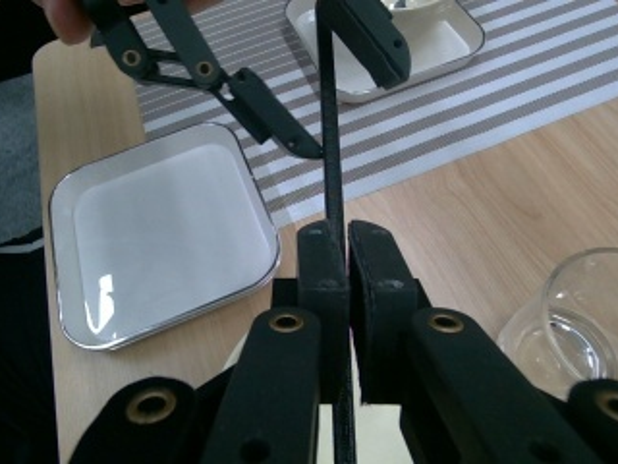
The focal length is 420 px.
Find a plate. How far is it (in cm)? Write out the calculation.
Position in the image: (167, 234)
Endpoints: (56, 275), (258, 193)
Apparent span = √((258 − 56)² + (275 − 193)²) = 218 px
Real span ≈ 15.4 cm
Distance = focal length × real span ÷ apparent span = 420 × 15.4 ÷ 218 = 29.7 cm
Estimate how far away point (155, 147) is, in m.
0.334
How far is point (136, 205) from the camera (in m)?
0.328
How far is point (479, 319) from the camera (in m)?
0.268
